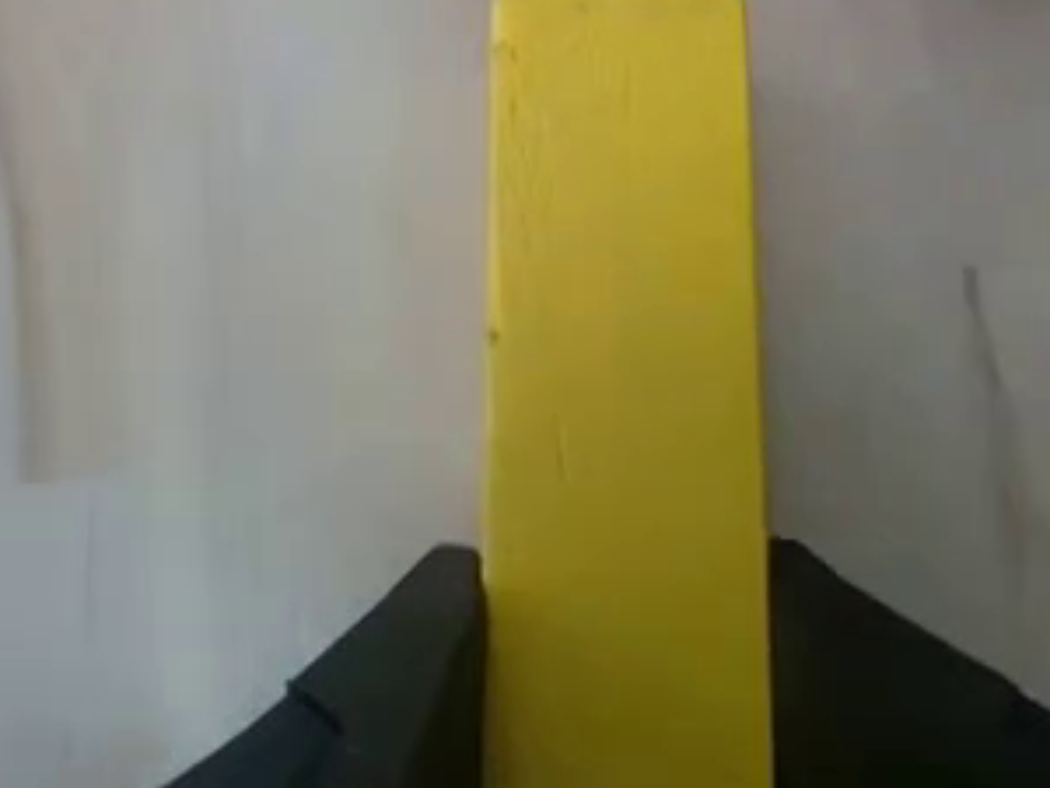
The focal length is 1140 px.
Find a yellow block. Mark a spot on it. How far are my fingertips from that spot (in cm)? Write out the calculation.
Where the fingertips would meet: pixel (616, 596), depth: about 11.0 cm
Yellow block: pixel (628, 688), depth: about 8.6 cm
Ahead = object depth - fingertip depth = 8.6 - 11.0 = -2.4 cm
Right of the fingertips: about -0.1 cm
Down from the fingertips: about 0.3 cm
Distance = sqrt(ahead^2 + right^2 + down^2) = sqrt((-2.4)^2 + (-0.1)^2 + 0.3^2) = 2.4 cm
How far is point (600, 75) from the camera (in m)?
0.095
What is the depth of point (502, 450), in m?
0.090
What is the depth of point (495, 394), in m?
0.091
